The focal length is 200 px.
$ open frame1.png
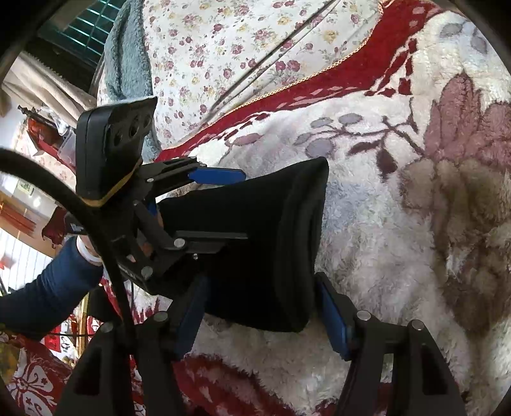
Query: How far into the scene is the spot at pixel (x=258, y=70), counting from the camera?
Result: Its depth is about 0.302 m.
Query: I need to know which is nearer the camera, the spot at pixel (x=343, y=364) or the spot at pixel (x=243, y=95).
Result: The spot at pixel (x=343, y=364), by the look of it.
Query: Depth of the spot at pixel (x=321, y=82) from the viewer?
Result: It's about 0.253 m away.
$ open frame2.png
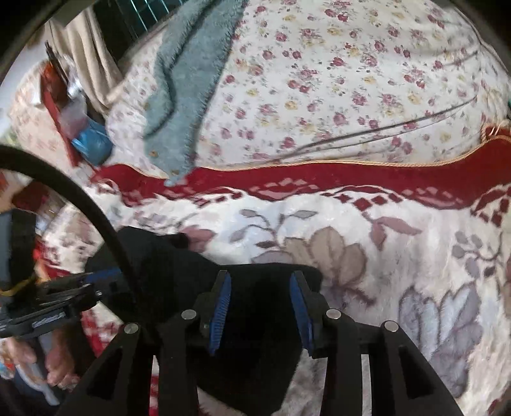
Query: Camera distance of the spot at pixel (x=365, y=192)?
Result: Maybe 0.264 m.
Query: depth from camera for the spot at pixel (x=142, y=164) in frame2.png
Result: Looks like 0.614 m.
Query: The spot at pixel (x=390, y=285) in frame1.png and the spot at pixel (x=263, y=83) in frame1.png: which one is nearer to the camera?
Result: That's the spot at pixel (x=390, y=285) in frame1.png.
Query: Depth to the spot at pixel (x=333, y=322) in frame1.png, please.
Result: The depth is 0.079 m.
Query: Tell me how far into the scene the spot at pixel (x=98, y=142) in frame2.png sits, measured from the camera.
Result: The depth is 0.767 m.
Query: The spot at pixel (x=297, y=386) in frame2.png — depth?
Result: I'd say 0.122 m.
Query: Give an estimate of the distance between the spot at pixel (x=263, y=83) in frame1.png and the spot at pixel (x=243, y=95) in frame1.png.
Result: I'd say 0.057 m.
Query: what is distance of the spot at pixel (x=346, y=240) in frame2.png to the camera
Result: The depth is 0.209 m.
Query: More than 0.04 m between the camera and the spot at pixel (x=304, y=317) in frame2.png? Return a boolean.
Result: true
